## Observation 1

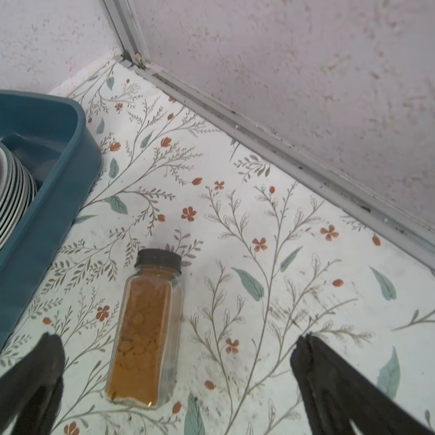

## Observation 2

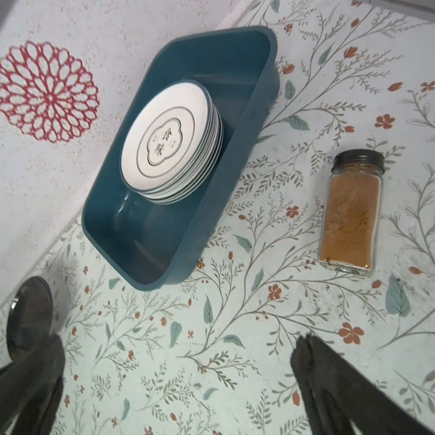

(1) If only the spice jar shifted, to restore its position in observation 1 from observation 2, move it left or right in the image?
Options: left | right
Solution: left
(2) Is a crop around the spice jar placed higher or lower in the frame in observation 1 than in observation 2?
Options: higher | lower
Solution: lower
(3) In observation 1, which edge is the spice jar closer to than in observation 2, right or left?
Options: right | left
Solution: left
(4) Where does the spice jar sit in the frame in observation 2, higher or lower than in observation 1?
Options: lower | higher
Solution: higher
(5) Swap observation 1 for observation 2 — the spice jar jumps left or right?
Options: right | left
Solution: right
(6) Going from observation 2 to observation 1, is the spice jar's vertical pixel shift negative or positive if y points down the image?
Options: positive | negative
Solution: positive
